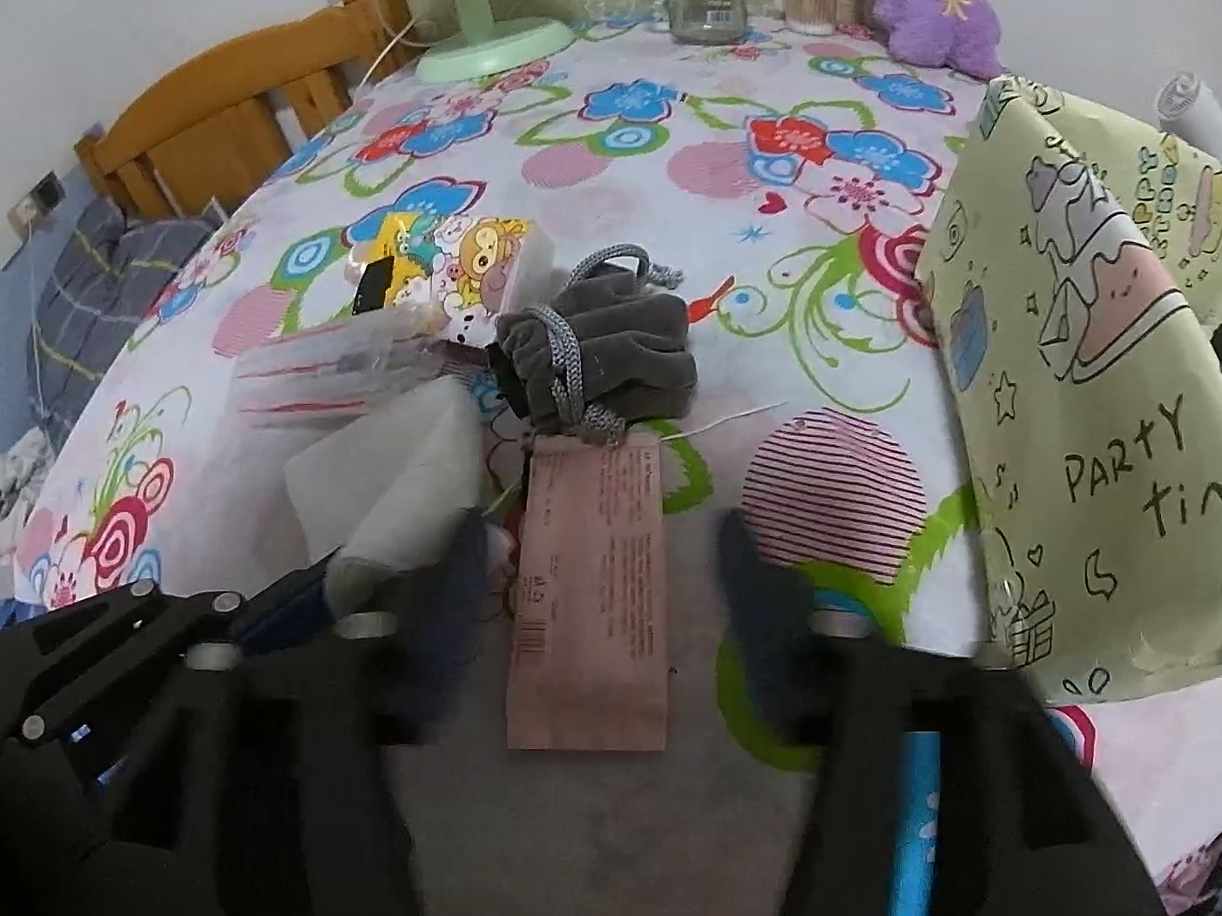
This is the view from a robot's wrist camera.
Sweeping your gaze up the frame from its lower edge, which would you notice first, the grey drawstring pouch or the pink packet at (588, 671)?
the pink packet
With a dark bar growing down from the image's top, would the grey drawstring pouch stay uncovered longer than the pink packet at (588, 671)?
no
